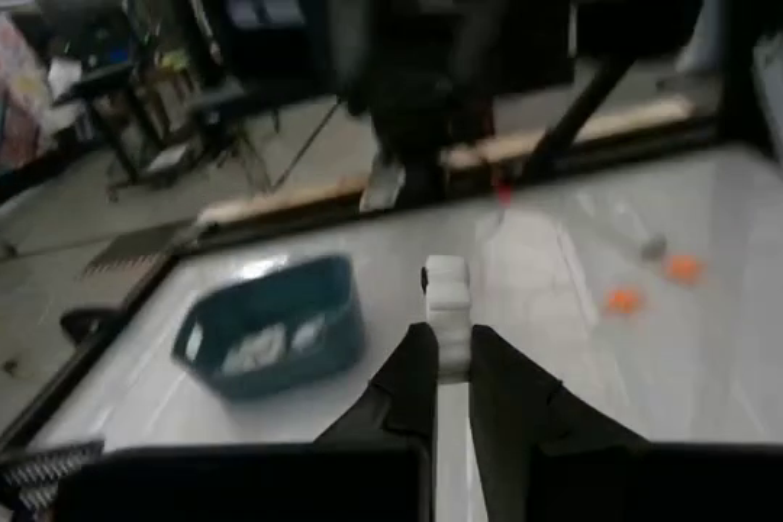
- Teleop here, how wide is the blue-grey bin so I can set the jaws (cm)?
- about 15.0 cm
